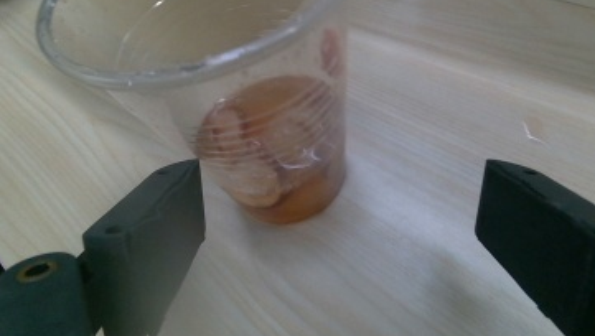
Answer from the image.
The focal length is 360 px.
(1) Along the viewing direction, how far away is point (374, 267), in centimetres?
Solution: ~13.2 centimetres
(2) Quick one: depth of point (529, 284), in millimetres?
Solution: ~78 millimetres
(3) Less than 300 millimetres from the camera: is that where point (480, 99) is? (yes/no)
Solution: yes
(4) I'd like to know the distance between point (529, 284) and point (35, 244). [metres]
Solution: ~0.193 metres
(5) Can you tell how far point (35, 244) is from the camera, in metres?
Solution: ~0.167 metres
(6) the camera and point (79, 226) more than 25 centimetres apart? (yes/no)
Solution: no
